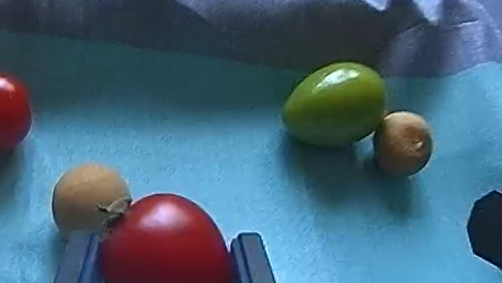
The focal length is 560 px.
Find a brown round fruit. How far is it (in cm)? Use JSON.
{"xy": [85, 197], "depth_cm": 16.8}
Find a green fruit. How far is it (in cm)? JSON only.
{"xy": [336, 103], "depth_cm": 21.0}
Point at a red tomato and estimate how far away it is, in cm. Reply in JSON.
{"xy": [165, 259], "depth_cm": 11.4}
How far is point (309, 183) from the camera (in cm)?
21.5
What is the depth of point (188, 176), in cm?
20.5
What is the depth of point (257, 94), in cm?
23.0
